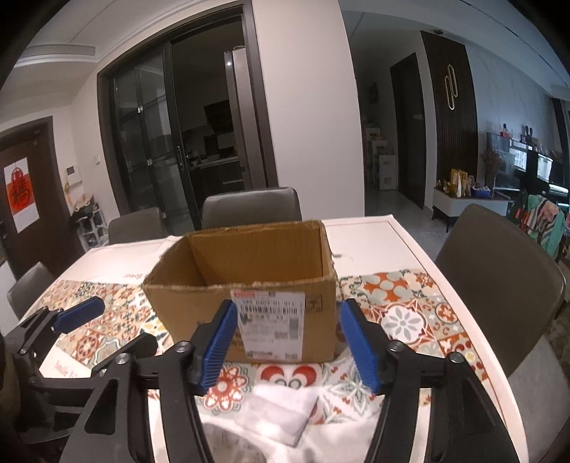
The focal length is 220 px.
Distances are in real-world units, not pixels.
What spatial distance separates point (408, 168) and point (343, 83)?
219.3 cm

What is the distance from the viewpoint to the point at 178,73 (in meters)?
1.250

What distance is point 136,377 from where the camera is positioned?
0.186ft

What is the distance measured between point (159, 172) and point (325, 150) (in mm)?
1364

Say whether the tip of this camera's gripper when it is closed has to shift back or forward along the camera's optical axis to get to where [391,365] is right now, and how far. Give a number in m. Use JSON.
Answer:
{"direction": "back", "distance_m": 0.063}

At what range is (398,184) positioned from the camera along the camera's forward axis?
3.190 m

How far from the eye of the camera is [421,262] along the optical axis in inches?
16.87

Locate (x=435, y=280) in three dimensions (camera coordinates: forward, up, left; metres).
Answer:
(0.370, -0.070, -0.298)

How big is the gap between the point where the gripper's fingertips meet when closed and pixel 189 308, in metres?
0.156

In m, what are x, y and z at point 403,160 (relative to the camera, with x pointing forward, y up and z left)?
(2.872, 1.314, -1.768)

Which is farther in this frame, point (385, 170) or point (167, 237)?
point (385, 170)

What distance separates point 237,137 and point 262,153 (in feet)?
1.025

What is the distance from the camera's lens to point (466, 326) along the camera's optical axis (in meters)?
0.255

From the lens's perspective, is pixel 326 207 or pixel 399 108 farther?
pixel 399 108

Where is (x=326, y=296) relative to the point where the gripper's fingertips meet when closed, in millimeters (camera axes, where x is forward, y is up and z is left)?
(76, -12, -35)

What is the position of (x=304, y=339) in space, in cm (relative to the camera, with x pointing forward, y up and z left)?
(24.2, -11.1, -1.9)

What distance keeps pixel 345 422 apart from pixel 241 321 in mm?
176

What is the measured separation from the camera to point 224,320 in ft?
0.319

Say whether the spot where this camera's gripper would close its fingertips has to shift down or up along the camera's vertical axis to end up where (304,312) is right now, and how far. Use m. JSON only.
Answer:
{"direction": "down", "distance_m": 0.032}

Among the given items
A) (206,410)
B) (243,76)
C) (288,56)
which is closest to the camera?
(206,410)

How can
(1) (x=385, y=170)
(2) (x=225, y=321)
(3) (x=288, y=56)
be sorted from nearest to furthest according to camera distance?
1. (2) (x=225, y=321)
2. (3) (x=288, y=56)
3. (1) (x=385, y=170)

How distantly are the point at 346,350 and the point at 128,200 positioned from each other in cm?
223.8

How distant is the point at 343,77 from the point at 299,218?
1.090m

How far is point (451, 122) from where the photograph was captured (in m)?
1.627

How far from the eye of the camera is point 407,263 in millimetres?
437

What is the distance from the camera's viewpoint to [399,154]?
295.5 cm

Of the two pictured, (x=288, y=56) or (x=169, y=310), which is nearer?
(x=169, y=310)
